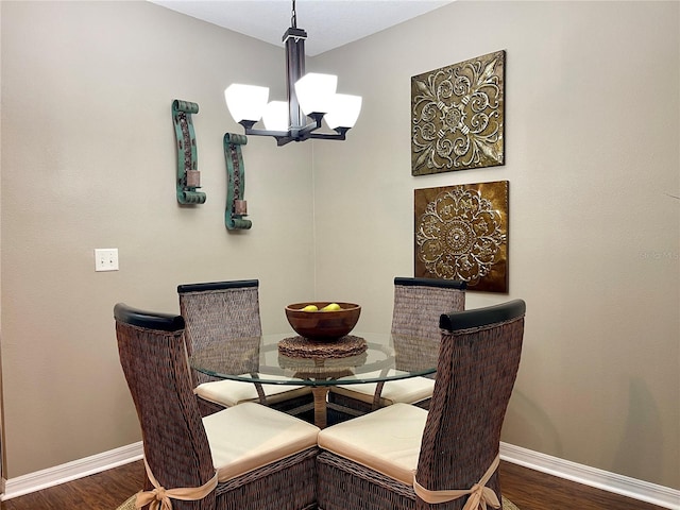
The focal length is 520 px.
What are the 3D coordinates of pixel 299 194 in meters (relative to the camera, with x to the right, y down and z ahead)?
(-0.30, -0.45, 3.86)

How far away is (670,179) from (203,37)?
2.72 metres

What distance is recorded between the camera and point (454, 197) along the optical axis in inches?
119

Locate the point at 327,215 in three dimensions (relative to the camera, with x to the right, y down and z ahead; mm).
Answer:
(-91, -296, 3855)

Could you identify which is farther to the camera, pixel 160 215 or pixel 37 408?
pixel 160 215

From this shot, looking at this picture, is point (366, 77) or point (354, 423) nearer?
point (354, 423)

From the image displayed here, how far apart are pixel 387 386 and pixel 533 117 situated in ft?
5.16

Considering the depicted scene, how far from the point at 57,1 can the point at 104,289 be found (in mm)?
1493

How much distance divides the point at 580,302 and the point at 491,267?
1.63ft

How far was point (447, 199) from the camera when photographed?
3064 millimetres

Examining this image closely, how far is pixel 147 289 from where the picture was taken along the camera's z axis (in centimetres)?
300

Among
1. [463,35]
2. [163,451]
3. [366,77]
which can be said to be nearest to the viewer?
[163,451]

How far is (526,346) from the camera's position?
278 centimetres

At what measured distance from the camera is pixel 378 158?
11.5 feet

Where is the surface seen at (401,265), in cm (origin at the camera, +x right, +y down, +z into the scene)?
(40, 7, 338)

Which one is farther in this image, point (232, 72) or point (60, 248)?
point (232, 72)

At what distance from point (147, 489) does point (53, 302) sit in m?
1.33

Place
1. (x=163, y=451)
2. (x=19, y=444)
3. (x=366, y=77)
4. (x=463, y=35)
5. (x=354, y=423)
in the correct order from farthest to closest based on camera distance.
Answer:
(x=366, y=77)
(x=463, y=35)
(x=19, y=444)
(x=354, y=423)
(x=163, y=451)

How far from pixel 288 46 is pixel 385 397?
5.16 ft

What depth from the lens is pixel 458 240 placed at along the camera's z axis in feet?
9.89

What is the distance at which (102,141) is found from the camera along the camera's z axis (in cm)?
281

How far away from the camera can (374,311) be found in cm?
358

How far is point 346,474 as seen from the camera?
179 centimetres
